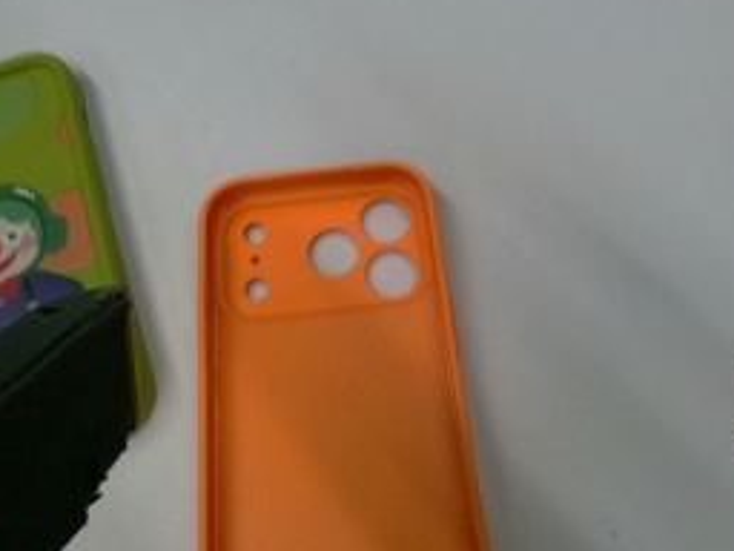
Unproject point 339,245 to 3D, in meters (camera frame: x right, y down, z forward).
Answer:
(-0.009, -0.010, 0.202)

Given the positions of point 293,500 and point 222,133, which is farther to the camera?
point 222,133

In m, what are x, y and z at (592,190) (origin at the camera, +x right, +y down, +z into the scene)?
(0.074, -0.028, 0.203)

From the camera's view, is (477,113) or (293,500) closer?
(293,500)

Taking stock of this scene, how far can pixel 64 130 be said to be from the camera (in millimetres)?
215

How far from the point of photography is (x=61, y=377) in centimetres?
7.0

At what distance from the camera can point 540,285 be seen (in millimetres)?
192

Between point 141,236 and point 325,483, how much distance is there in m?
0.102

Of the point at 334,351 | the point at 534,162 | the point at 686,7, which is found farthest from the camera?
the point at 686,7

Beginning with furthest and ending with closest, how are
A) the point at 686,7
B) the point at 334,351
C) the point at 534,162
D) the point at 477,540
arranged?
1. the point at 686,7
2. the point at 534,162
3. the point at 334,351
4. the point at 477,540

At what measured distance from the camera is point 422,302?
0.191 meters

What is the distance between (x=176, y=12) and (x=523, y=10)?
0.450ft

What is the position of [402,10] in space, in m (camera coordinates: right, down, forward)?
(0.014, -0.103, 0.239)

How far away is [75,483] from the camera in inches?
2.78

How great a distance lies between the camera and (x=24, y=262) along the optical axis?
0.643 ft

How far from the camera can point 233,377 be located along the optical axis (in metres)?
0.187

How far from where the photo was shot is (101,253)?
19.4 centimetres

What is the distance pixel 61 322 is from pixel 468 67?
0.614 ft

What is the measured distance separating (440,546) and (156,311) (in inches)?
4.35

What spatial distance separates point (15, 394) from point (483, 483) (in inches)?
5.33

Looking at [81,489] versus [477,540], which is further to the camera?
[477,540]

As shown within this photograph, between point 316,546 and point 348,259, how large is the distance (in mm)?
84

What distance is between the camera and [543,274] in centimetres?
19.3
